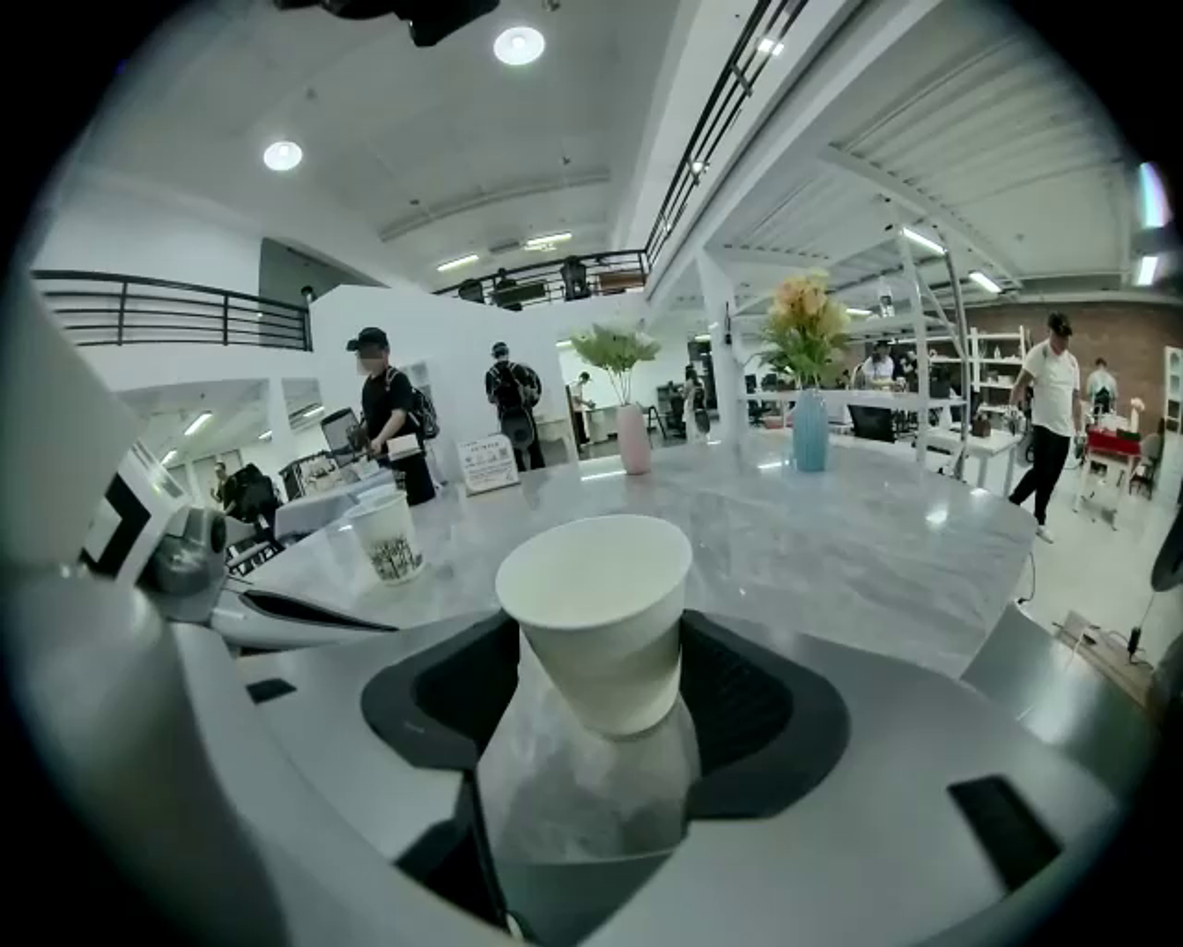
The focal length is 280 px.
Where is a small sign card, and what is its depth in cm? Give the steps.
Location: (487, 461)
Edges: (462, 469), (514, 457)
Size in pixels = sqrt((514 - 462)^2 + (469 - 457)^2) = 53 px
Real size: about 11.8 cm
Depth = focal length * real size / size in pixels = 280 * 11.8 / 53 = 62.3 cm
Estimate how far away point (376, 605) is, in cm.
22.2
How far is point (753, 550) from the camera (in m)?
0.23
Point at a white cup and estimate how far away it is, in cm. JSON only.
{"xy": [605, 622], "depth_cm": 6.4}
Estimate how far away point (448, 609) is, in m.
0.21
